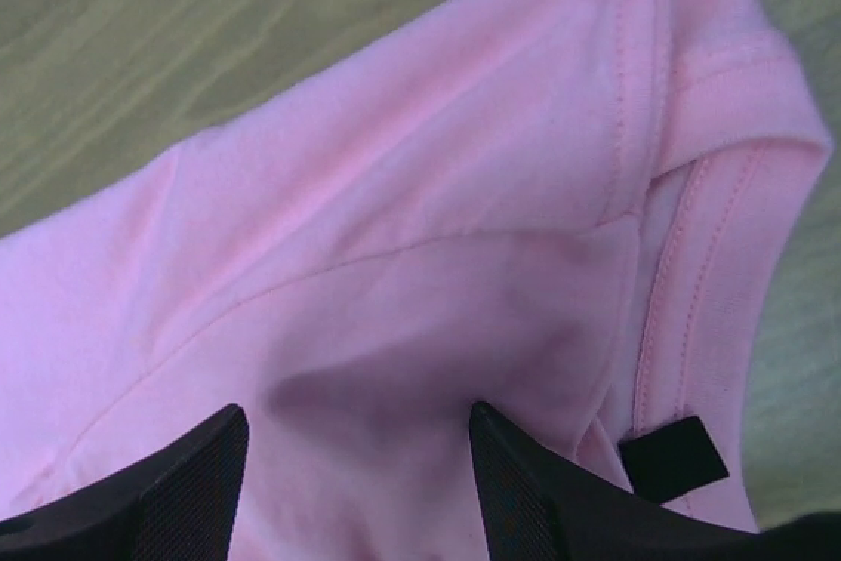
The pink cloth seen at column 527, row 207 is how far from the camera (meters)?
0.131
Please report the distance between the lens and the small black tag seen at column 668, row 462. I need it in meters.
0.134
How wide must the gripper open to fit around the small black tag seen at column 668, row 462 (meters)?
0.020
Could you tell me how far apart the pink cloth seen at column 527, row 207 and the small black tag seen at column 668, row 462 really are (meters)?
0.067
